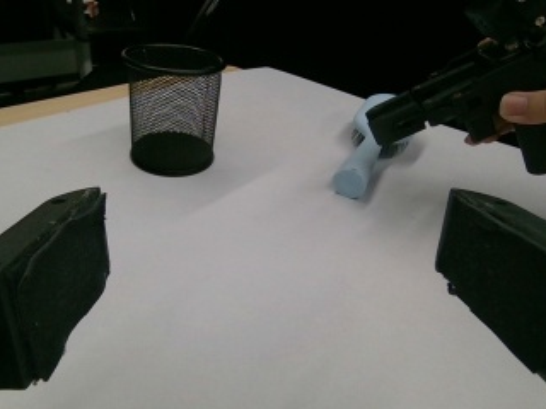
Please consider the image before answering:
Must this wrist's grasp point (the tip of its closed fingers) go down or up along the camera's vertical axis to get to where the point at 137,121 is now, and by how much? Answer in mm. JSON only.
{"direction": "up", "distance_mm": 75}

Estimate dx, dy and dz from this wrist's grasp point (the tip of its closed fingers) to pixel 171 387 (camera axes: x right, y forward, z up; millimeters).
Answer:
(-54, 71, -91)

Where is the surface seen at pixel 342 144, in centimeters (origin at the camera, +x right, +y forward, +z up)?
(8.3, 45.9, 7.4)

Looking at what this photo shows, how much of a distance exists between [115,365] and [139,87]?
212 millimetres

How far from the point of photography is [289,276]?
0.261 meters

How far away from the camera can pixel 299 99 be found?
574 mm

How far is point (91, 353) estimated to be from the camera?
0.189 meters

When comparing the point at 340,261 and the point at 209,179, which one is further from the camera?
the point at 209,179

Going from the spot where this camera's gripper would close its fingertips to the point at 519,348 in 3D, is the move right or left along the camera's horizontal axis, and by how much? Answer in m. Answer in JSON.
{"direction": "right", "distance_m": 0.048}

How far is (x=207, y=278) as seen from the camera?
0.247 m

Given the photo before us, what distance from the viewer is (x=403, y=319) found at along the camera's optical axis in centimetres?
24.7

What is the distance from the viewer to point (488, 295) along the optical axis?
0.086 m

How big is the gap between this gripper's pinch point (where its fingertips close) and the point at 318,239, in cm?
19.3

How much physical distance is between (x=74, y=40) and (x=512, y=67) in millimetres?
1789

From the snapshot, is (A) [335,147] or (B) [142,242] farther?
(A) [335,147]

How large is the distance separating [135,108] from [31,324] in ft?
0.930

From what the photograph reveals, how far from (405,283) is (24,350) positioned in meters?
0.256

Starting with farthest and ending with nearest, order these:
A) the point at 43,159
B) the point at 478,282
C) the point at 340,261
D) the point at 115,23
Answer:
the point at 115,23, the point at 43,159, the point at 340,261, the point at 478,282

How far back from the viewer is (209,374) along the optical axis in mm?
192

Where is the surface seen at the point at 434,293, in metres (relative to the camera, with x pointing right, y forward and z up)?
(0.114, 0.270, -0.064)

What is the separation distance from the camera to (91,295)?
8.2cm

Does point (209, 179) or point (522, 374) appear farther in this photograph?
point (209, 179)

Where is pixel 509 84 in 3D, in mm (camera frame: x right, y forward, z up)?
(163, 266, 83)

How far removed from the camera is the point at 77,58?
5.293ft

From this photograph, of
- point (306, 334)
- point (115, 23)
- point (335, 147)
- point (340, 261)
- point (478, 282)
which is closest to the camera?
point (478, 282)

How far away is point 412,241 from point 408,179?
4.42 inches

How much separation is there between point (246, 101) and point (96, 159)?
25.0cm
